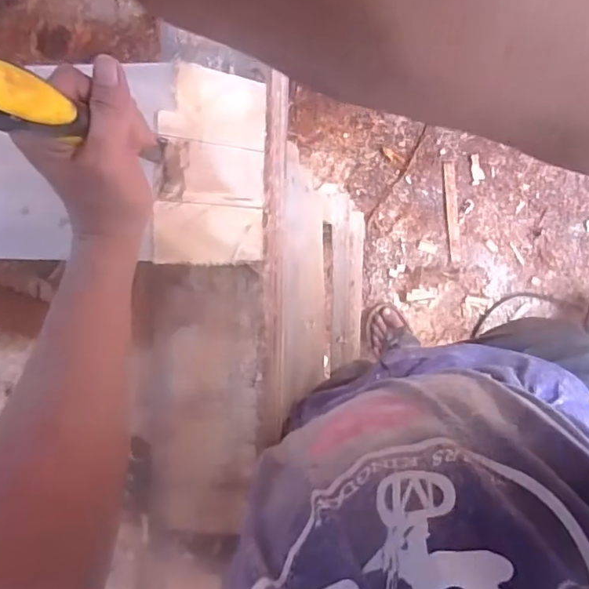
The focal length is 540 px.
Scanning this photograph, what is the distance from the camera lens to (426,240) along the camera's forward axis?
1252 mm

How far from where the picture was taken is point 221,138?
49.3cm

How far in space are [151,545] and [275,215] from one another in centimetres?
33.8

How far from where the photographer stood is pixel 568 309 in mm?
1167

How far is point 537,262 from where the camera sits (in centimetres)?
119.9

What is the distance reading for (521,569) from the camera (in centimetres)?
22.0

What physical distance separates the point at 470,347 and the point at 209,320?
271 mm

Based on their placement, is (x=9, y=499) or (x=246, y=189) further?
(x=246, y=189)

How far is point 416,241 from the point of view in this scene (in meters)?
1.26

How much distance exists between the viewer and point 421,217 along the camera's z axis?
1251 millimetres

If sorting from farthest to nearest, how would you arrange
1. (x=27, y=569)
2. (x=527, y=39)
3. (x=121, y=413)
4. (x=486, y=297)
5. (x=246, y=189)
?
(x=527, y=39)
(x=486, y=297)
(x=246, y=189)
(x=121, y=413)
(x=27, y=569)

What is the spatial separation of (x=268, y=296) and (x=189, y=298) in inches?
2.97

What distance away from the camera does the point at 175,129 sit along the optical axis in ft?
1.55

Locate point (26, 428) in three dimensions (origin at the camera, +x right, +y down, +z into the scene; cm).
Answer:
(-15.8, 7.8, 35.8)

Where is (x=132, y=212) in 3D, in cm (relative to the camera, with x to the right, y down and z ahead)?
(-10.2, -5.4, 36.3)

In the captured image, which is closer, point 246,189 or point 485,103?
point 246,189

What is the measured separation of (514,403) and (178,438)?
0.33m

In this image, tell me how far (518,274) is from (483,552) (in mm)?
1086

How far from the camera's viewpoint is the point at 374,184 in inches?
49.95

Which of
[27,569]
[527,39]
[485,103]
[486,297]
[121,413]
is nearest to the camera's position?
[27,569]

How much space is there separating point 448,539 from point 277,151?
15.52 inches

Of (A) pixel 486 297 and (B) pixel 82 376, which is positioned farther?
(A) pixel 486 297

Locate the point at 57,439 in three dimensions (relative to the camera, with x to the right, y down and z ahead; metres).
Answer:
(-0.143, 0.087, 0.365)
